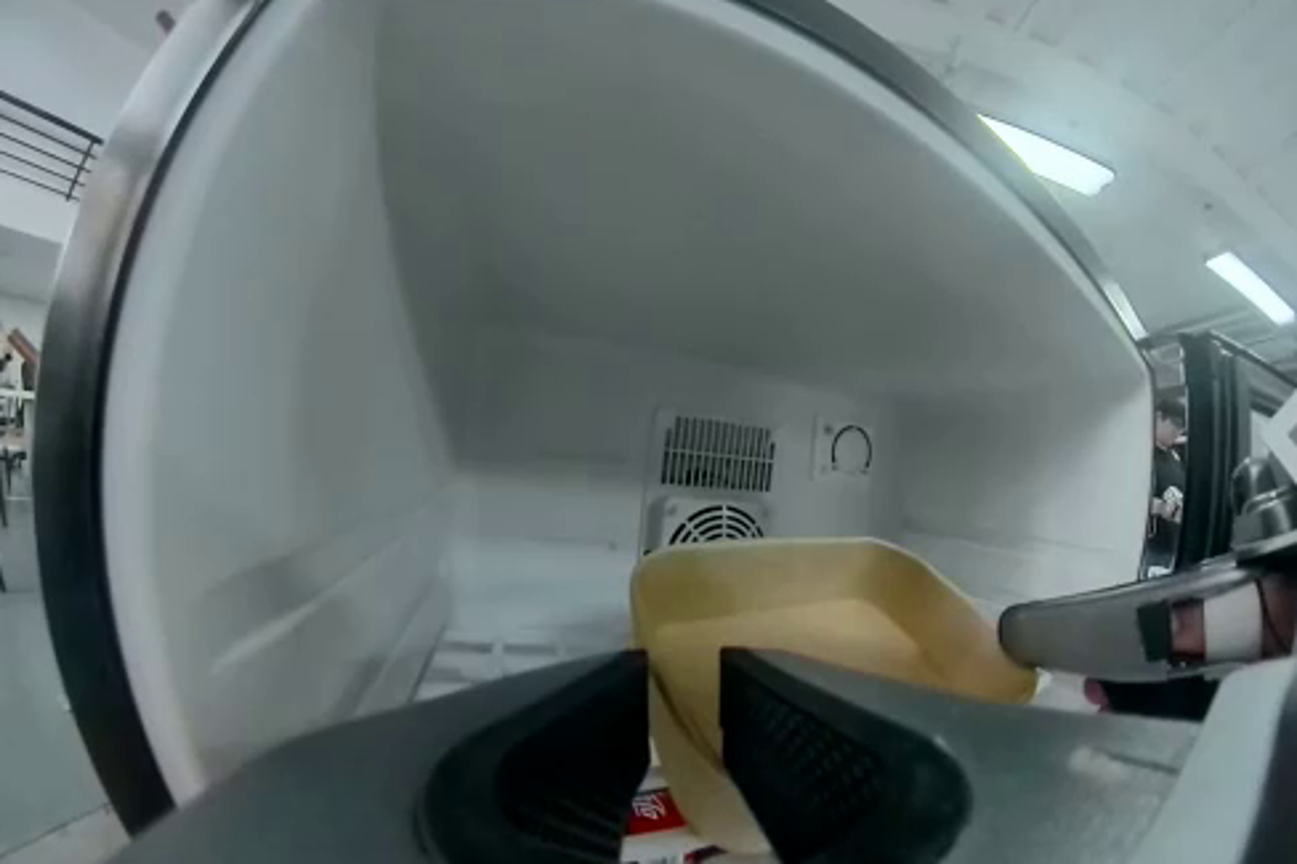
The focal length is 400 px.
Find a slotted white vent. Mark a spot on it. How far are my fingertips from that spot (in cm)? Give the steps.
Where the fingertips would meet: pixel (705, 636), depth ≈ 11.0 cm
Slotted white vent: pixel (705, 450), depth ≈ 27.8 cm
Ahead = object depth − fingertip depth = 27.8 − 11.0 = 16.8 cm
Right of the fingertips ≈ 1.1 cm
Down from the fingertips ≈ -5.5 cm
Straight-line distance = √(ahead² + right² + down²) = √(16.8² + 1.1² + (-5.5)²) = 17.7 cm
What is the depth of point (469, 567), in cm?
22.3
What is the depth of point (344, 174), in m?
0.05
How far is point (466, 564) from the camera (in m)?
0.22
